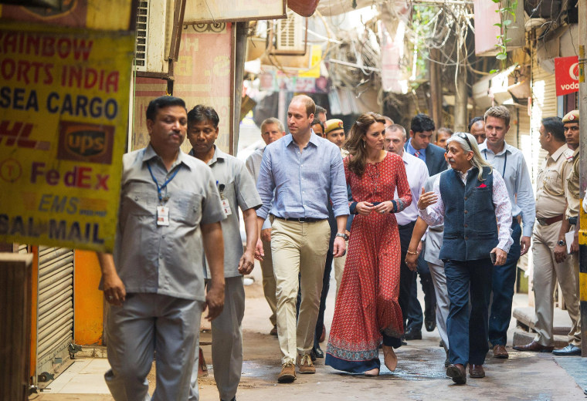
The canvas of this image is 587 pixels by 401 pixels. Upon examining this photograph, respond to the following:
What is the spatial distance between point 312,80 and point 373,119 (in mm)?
20779

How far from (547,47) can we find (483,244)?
5.57 m

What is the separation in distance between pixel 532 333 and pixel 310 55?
12.5 meters

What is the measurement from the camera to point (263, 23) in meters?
19.3

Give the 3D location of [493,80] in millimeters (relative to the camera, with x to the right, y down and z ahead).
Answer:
(3587, -2158, 15375)

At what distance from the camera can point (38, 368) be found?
6242 mm

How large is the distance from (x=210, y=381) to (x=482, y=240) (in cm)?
252

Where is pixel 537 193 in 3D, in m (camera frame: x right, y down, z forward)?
(2.57, -0.08, 9.01)

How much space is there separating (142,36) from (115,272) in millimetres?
3358

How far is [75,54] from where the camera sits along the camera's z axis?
3.42m

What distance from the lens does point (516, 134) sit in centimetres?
1595

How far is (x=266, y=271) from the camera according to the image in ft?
31.5

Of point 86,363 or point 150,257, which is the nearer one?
point 150,257

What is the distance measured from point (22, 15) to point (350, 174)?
14.9 ft

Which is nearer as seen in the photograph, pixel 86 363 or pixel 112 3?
pixel 112 3

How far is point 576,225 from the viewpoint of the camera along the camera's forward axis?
777 cm

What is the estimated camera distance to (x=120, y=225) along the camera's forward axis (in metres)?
4.57

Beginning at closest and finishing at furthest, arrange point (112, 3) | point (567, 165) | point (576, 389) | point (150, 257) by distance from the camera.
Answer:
point (112, 3) < point (150, 257) < point (576, 389) < point (567, 165)

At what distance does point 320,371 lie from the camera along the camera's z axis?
762 cm

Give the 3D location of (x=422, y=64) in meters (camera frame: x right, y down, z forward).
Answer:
(2.87, -3.02, 18.98)

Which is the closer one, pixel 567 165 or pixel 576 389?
pixel 576 389

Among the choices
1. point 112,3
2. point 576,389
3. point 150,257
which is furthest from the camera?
point 576,389

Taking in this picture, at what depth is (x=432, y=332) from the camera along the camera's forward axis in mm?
10180
